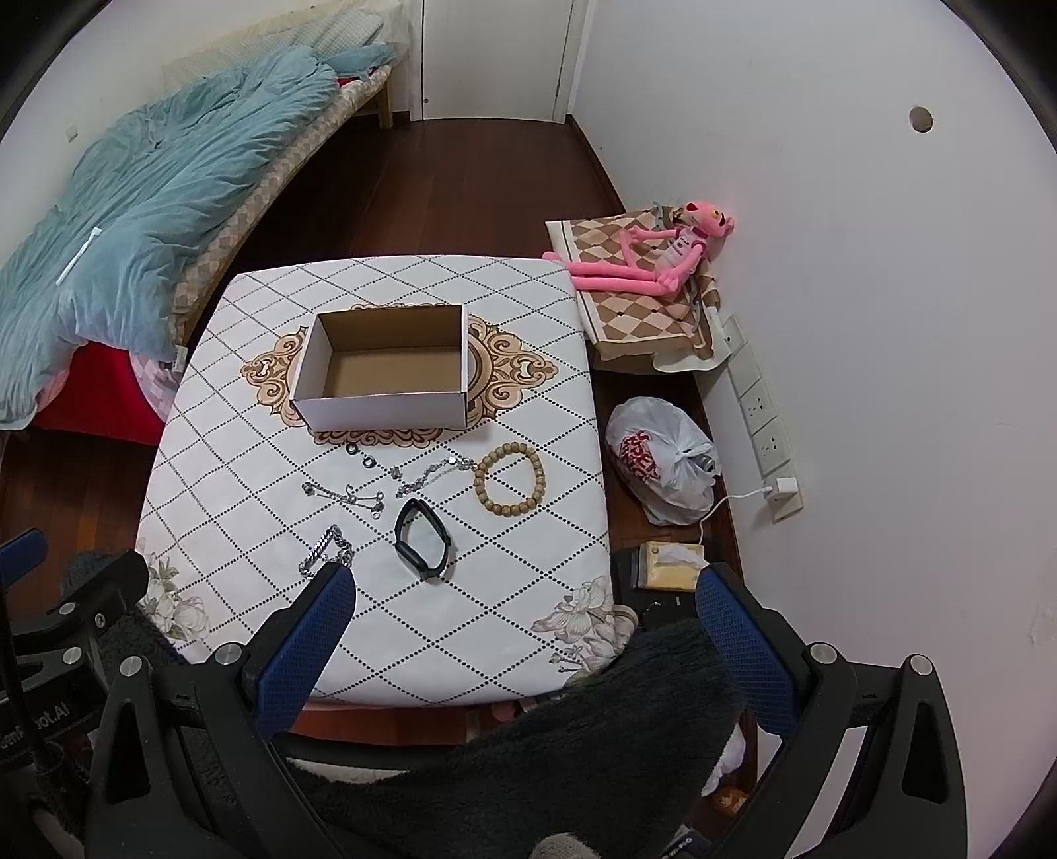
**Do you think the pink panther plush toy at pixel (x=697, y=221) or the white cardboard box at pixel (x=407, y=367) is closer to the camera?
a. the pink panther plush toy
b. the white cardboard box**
b.

